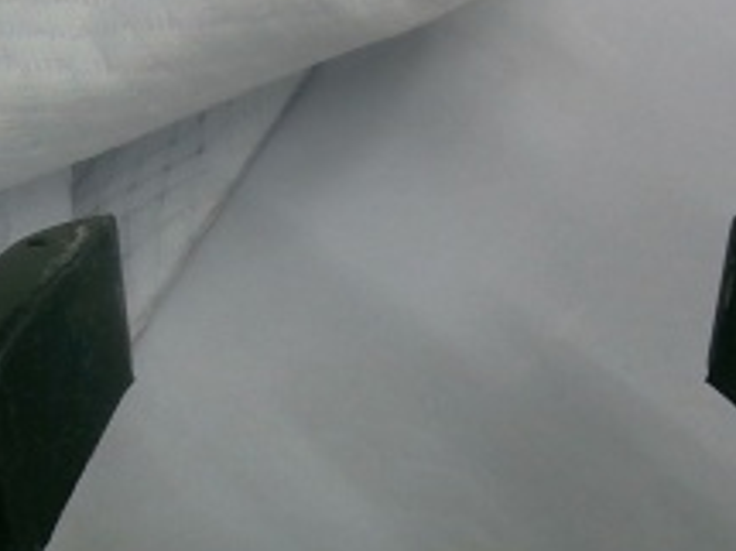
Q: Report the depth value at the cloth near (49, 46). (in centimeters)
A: The camera is 11.0 cm from the cloth near (49, 46).
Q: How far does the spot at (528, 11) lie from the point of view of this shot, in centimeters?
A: Close to 16.8 cm.
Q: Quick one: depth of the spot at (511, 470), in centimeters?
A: Approximately 12.7 cm.
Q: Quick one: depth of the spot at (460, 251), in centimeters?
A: Roughly 14.3 cm.
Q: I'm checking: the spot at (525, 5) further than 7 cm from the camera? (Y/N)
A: Y
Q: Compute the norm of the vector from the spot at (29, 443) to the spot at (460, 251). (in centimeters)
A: Looks like 9.0 cm.
